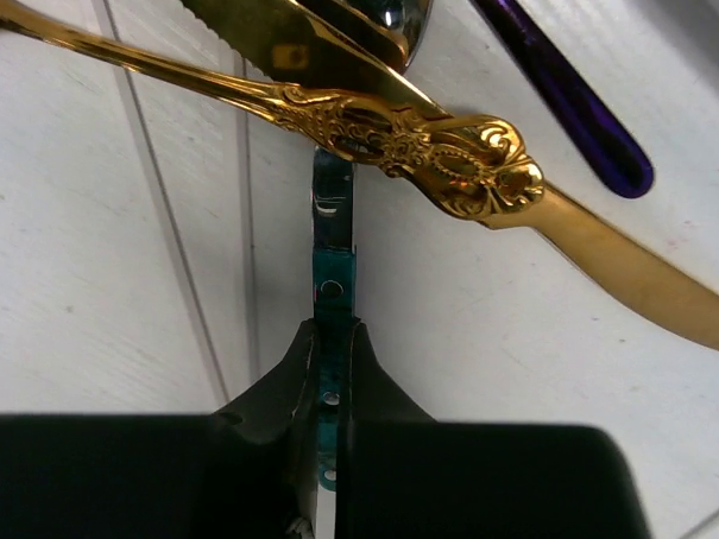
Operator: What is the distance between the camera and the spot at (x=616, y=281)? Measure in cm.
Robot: Approx. 13.8cm
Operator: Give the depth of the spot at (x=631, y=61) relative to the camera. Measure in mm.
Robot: Approx. 110mm
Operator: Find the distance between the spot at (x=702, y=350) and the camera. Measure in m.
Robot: Approx. 0.153m
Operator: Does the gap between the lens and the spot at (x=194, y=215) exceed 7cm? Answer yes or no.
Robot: Yes
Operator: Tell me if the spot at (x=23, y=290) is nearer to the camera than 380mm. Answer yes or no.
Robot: Yes
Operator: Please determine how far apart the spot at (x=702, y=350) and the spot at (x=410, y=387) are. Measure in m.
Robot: Approx. 0.098m
